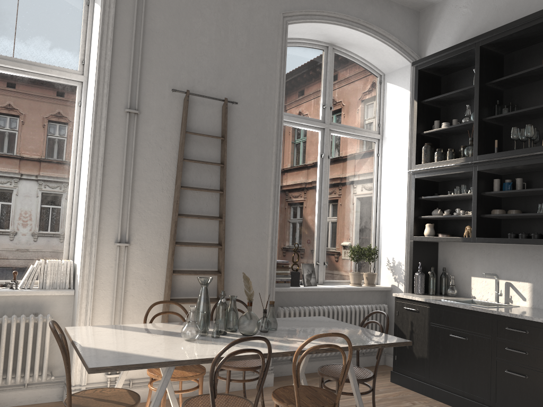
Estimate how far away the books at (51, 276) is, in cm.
408.5
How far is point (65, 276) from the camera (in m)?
4.14
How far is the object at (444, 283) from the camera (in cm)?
519.1
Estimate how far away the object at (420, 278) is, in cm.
513.7
